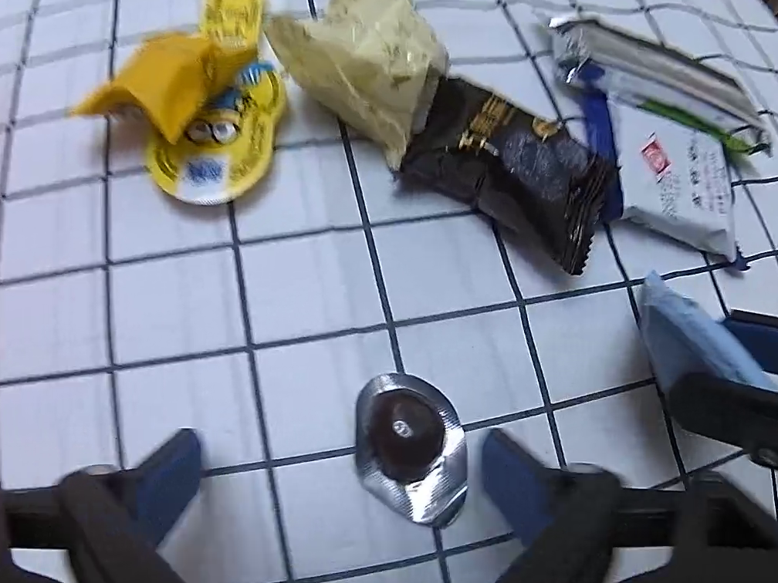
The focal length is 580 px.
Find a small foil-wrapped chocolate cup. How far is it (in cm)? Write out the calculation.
Location: (410, 436)
Opposite edges: (411, 376), (411, 520)
Size in pixels = 520 - 376 = 144 px
Physical size ≈ 4.5 cm
Distance from the camera = focal length * physical size / size in pixels = 580 * 4.5 / 144 = 18.1 cm
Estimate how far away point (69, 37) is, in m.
0.233
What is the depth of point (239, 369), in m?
0.182
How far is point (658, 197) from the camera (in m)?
0.197
